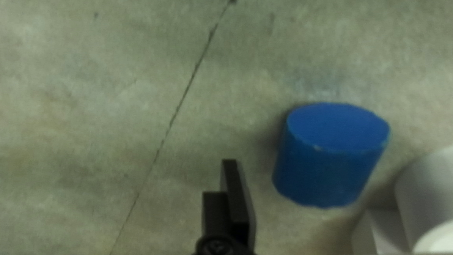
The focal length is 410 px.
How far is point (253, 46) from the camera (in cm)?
16.9
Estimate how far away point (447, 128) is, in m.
0.190
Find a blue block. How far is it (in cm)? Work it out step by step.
Location: (336, 132)
Edge pixels: (318, 206), (343, 103)
Apparent span = sqrt((343 - 318)^2 + (206 - 103)^2) = 106 px
True span: about 4.9 cm
Depth = focal length * true span / apparent span = 410 * 4.9 / 106 = 19.0 cm
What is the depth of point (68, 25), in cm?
17.1
